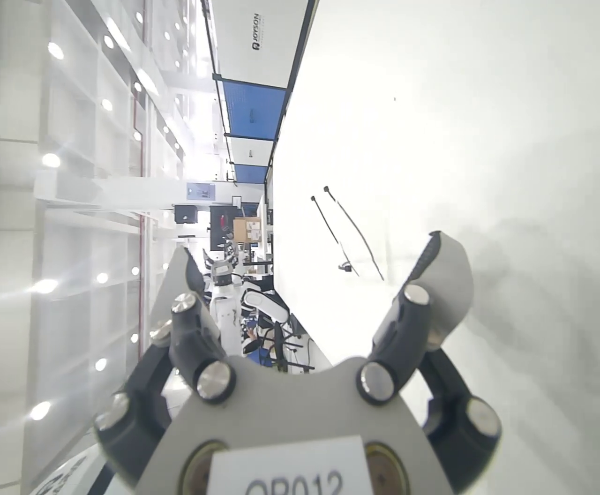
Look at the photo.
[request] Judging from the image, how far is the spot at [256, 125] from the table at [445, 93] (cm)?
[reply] 345
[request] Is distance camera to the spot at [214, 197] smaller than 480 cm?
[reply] yes
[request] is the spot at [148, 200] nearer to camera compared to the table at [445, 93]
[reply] no
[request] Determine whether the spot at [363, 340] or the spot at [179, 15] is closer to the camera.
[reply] spot at [363, 340]
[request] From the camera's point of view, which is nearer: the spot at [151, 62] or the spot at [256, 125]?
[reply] spot at [256, 125]
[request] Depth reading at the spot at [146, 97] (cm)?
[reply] 406
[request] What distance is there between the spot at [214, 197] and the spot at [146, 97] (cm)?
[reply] 252
